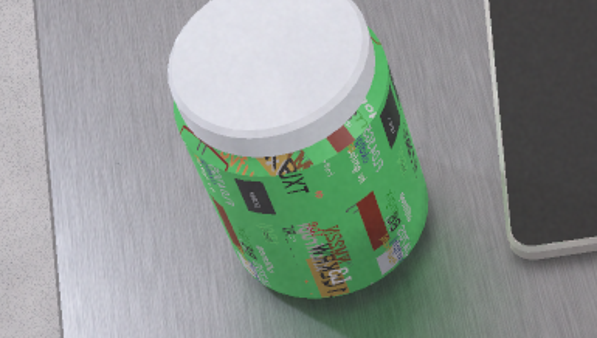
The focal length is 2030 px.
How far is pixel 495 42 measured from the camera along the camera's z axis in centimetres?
81.1

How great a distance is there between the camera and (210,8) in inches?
28.47

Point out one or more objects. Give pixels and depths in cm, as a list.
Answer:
- phone (582, 90): 78.7 cm
- jar (298, 135): 68.8 cm

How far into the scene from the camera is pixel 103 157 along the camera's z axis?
0.834 meters

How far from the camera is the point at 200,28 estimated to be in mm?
719

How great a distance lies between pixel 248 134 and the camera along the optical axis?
0.687 meters

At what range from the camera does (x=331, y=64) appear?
0.695 metres
